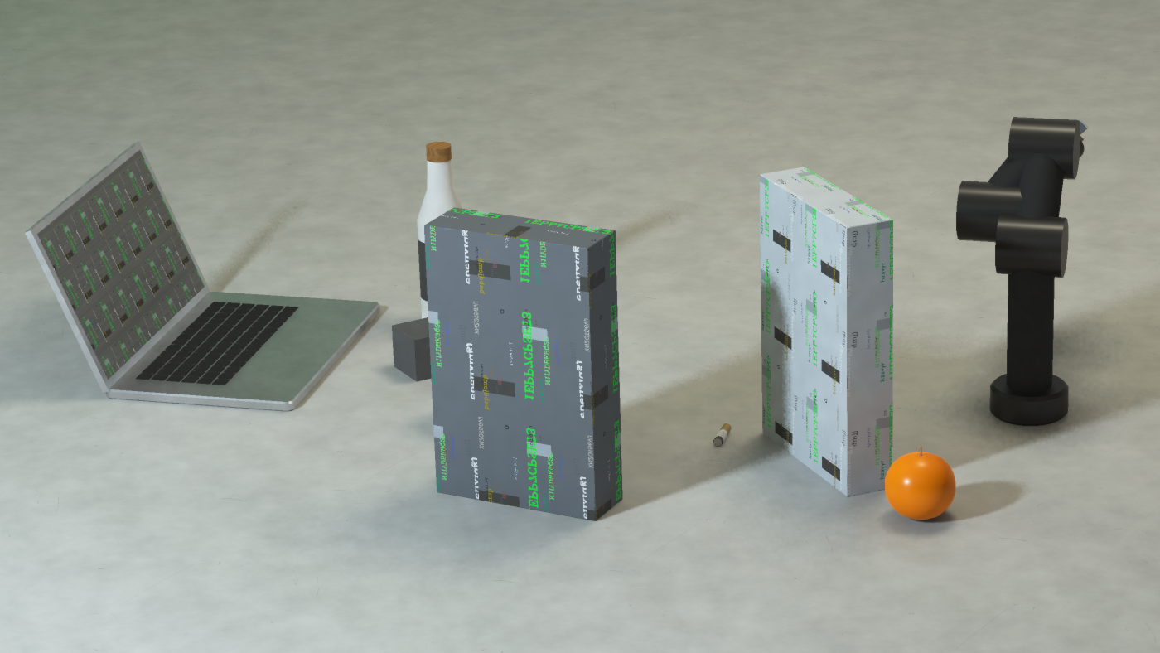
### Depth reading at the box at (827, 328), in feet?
Approximately 12.0 feet.

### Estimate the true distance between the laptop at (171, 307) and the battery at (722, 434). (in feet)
Approximately 2.5 feet.

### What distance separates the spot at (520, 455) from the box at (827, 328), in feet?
Approximately 1.2 feet.

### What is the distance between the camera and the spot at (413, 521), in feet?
Approximately 12.0 feet.

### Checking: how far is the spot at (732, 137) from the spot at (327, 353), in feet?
Approximately 3.2 feet.

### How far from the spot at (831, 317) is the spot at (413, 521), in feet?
Approximately 1.6 feet.

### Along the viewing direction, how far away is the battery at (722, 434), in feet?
Approximately 12.6 feet.

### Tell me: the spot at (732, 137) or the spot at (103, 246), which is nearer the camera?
The spot at (103, 246).

